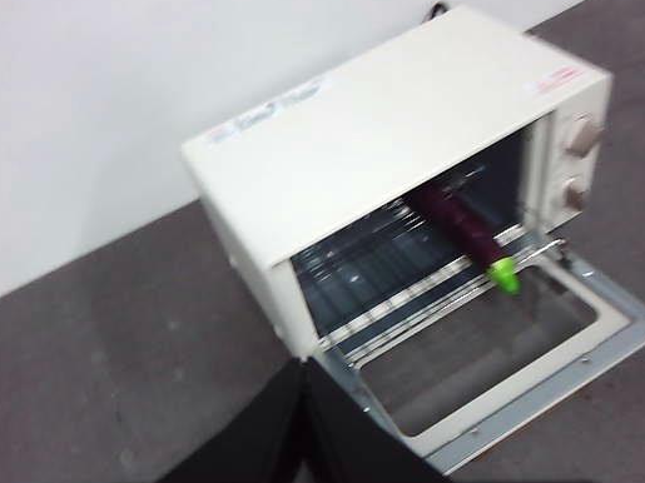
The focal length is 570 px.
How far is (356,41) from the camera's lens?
834 mm

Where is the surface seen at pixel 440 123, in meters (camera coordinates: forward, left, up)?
(0.524, -0.106, 0.107)

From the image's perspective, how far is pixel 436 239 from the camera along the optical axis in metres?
0.657

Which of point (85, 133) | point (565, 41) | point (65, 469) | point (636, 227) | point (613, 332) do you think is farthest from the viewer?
point (565, 41)

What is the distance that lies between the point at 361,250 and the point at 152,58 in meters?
0.351

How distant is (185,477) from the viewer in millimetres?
79

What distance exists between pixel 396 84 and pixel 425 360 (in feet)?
0.936

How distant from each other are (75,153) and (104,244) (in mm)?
153

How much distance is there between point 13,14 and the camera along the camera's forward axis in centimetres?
60.5

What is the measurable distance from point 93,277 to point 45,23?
328 millimetres

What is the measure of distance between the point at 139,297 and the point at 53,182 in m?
0.187

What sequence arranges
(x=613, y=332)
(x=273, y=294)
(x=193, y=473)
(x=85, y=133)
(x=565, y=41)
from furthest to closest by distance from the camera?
(x=565, y=41)
(x=85, y=133)
(x=613, y=332)
(x=273, y=294)
(x=193, y=473)

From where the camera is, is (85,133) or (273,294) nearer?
(273,294)

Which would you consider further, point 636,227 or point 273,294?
point 636,227

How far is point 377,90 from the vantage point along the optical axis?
57.9 cm

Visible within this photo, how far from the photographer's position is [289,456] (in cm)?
10.2

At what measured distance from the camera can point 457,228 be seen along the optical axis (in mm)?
589

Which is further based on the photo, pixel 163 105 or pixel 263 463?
pixel 163 105

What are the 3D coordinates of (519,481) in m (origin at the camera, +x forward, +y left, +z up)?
(0.500, -0.172, -0.210)

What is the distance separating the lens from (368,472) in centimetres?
8.0

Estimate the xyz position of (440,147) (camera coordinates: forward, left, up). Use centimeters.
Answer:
(50.2, -10.2, 8.2)

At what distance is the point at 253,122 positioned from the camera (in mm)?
586

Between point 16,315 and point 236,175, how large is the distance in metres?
0.433
